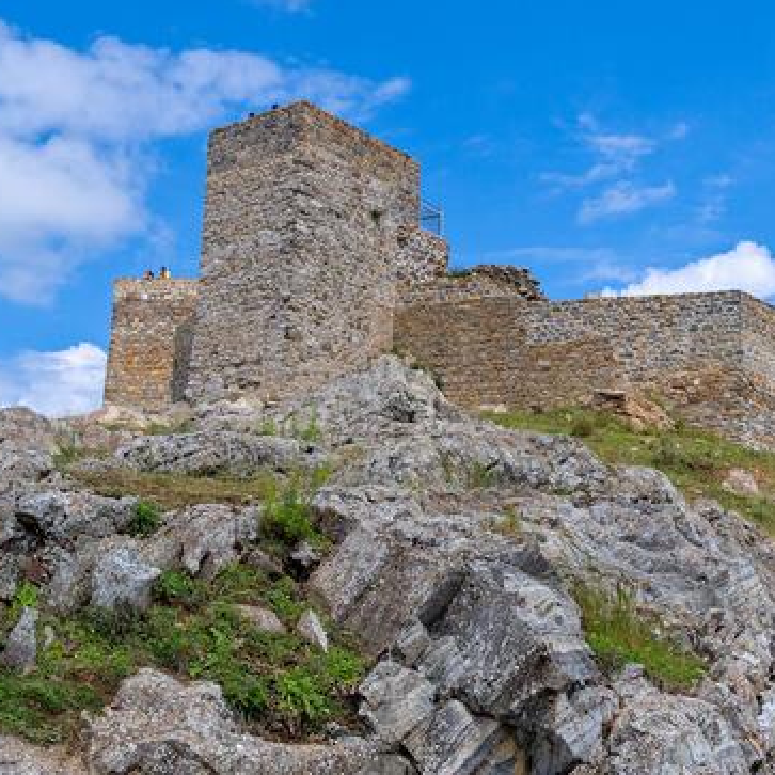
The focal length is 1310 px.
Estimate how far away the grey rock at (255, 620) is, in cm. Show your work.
Edge pixels: (234, 614), (283, 623)
True size ~ 34.7 cm
Size in the image = sqrt((283 - 234)**2 + (623 - 614)**2) = 50 px
Depth = focal length * true size / size in the image = 1310 * 34.7 / 50 = 909.1 cm
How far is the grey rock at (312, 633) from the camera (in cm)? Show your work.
Edge pixels: (299, 615), (329, 645)
True size ~ 29.1 cm
Size in the image = sqrt((329 - 299)**2 + (645 - 615)**2) = 42 px
Depth = focal length * true size / size in the image = 1310 * 29.1 / 42 = 907.6 cm
